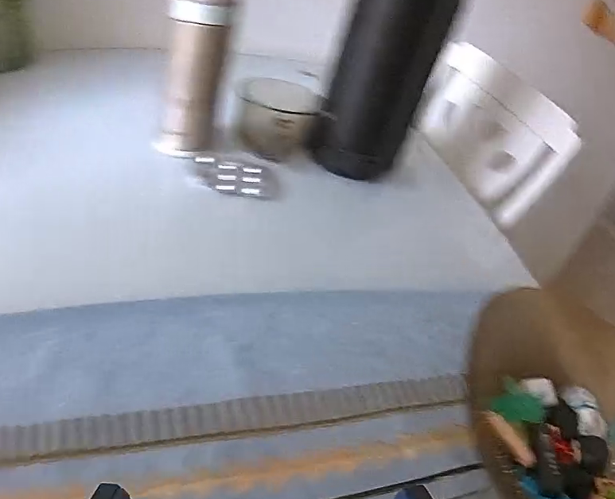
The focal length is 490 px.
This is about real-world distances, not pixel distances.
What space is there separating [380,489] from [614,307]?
2.47 meters

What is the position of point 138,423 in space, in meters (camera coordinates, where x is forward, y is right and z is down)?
(0.290, -0.110, 0.111)

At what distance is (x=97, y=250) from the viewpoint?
1.327 feet

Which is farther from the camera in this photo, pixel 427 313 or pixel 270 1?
pixel 270 1

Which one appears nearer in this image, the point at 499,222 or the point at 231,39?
the point at 231,39

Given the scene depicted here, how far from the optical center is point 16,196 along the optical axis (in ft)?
1.43

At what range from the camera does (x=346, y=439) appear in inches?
12.85

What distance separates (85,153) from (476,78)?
2.226 feet

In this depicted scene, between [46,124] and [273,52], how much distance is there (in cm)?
51.7

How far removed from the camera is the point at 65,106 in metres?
0.61

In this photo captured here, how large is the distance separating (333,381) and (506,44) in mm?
1038

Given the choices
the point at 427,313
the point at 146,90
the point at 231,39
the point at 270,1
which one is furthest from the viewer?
the point at 270,1

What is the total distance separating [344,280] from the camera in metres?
0.46

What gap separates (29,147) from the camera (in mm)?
511

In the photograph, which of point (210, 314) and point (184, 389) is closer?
point (184, 389)

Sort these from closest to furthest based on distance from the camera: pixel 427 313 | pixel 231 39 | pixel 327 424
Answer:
1. pixel 327 424
2. pixel 427 313
3. pixel 231 39

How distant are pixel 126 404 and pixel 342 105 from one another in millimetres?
412

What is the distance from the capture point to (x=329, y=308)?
0.42 meters

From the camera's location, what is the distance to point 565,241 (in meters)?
1.67

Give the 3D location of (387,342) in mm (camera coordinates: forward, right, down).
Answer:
(410, 69, 78)

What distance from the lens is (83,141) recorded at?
54.2 centimetres

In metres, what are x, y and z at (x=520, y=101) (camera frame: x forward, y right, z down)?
(0.748, 0.356, -0.266)

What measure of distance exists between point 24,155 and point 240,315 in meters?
0.34
